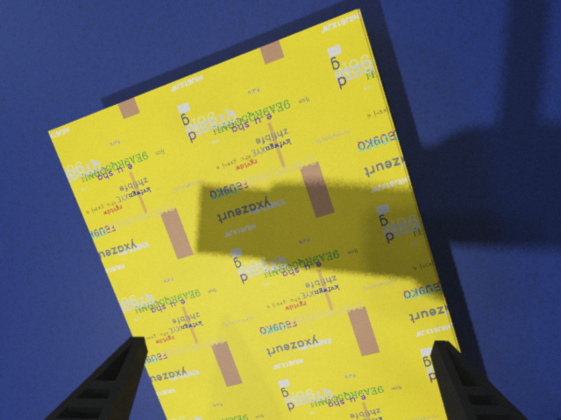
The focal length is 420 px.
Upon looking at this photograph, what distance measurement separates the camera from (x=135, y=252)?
18.8 cm

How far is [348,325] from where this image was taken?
0.180m

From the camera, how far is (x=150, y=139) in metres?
0.177

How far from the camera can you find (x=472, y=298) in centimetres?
20.5

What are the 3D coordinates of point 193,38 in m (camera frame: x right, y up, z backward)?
(-0.041, 0.081, -0.200)

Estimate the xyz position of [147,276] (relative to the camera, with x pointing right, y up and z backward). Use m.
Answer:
(-0.059, -0.029, -0.189)

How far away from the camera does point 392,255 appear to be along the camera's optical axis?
171 millimetres

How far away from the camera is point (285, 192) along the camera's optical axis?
0.172 m

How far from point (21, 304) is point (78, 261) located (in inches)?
1.88

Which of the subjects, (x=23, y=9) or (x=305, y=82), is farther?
(x=23, y=9)

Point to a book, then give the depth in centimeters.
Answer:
(267, 236), 17.7 centimeters

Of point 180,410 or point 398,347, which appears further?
point 180,410

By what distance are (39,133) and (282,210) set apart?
141mm

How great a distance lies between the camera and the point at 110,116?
0.177 metres

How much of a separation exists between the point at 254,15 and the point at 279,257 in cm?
11.1

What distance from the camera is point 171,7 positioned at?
0.653ft

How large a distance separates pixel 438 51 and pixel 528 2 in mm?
39

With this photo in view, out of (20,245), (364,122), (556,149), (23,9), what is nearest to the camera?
(364,122)
